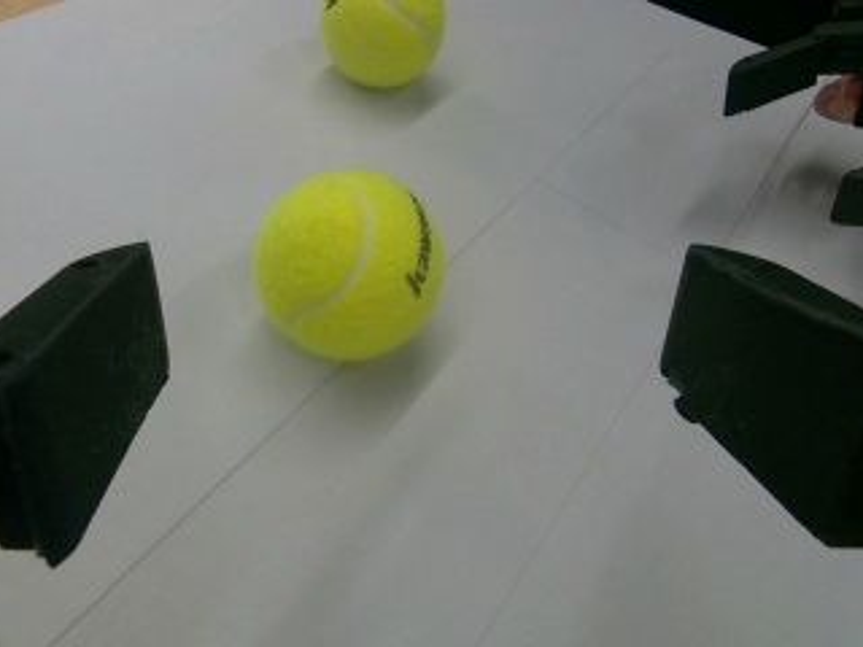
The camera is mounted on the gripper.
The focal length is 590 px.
> How wide should I open the fingers to get around the tennis ball at 346,249 in mm? No need to be exact. Spell it out.
sixty-two millimetres
> What's the z-distance of the tennis ball at 346,249 from the camera in mm? No need to be exact. Spell it out.
one hundred seventy-nine millimetres
